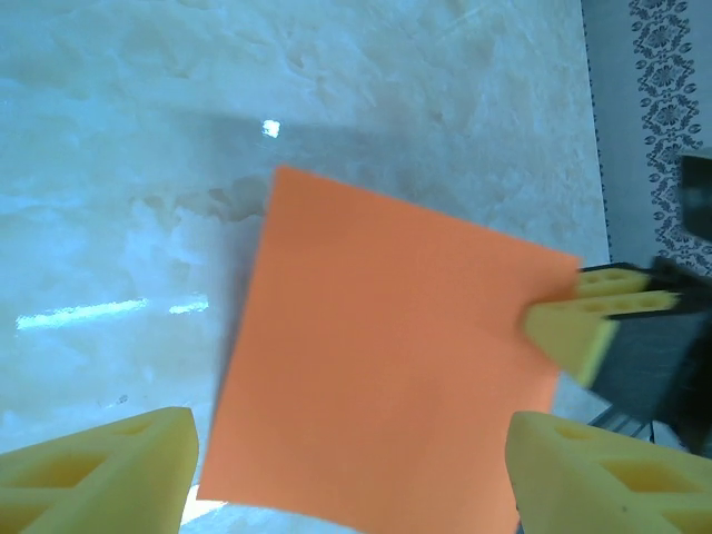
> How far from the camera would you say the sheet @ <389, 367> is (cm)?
20.9
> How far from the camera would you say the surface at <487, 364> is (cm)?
20.8
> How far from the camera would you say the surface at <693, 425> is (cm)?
18.4
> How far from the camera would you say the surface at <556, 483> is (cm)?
7.4
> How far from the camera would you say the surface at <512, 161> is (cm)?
48.1
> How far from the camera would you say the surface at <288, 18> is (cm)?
29.6
